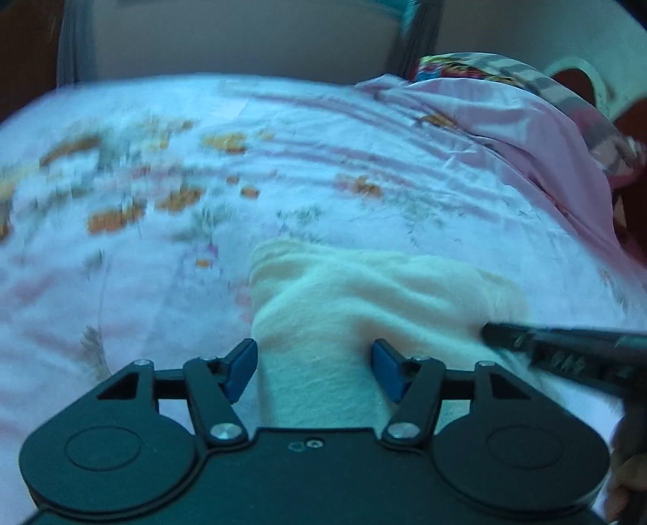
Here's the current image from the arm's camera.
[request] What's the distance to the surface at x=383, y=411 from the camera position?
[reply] 0.133 metres.
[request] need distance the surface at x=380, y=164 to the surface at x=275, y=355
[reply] 0.339 metres.
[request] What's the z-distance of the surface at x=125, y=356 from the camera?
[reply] 0.156 metres.
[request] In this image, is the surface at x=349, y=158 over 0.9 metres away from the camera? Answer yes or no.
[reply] No.
